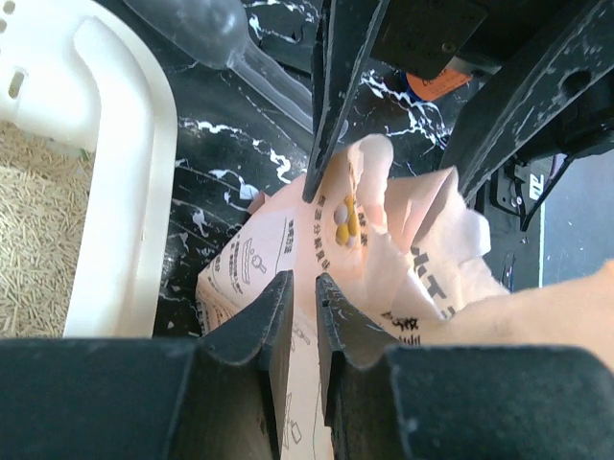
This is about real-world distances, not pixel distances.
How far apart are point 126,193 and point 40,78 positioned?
0.223ft

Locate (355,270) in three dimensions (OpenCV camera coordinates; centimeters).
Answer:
(1.8, 1.4, 14.1)

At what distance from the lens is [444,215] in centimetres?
13.0

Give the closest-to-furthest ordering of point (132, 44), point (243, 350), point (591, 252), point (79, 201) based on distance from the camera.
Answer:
point (243, 350) → point (132, 44) → point (79, 201) → point (591, 252)

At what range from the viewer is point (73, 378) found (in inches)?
1.26

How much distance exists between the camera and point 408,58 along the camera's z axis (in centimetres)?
17.1

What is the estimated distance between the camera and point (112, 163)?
16.6 centimetres

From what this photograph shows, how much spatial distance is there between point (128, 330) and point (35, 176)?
132 millimetres

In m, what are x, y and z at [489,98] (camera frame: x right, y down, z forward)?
(0.072, -0.054, 0.148)

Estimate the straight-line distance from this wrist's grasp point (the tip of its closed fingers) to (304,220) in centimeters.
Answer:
3.7

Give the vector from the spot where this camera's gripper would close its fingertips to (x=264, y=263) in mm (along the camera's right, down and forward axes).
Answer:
(-20, -4, 40)

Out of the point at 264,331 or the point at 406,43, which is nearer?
the point at 264,331

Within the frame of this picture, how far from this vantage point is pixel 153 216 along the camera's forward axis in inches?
7.73

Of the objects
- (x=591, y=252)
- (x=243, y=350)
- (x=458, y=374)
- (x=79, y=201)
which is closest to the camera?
(x=458, y=374)

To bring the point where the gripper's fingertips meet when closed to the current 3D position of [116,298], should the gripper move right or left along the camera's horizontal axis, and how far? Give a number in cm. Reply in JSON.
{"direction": "left", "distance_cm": 7.5}

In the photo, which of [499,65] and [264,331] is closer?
[264,331]

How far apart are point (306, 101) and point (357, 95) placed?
0.067 metres

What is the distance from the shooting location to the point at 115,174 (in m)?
0.166

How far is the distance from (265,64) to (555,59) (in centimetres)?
26.3

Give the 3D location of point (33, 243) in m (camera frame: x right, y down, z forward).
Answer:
(-0.172, 0.006, 0.231)

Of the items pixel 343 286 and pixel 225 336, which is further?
pixel 343 286

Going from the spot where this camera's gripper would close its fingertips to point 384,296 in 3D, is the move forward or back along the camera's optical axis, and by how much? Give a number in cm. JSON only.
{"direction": "back", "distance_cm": 2.3}

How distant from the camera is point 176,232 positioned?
285 mm

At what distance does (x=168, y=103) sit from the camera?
8.12 inches

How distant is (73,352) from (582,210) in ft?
2.351

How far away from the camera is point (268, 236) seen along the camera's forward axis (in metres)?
0.194

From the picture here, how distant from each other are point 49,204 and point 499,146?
260 mm
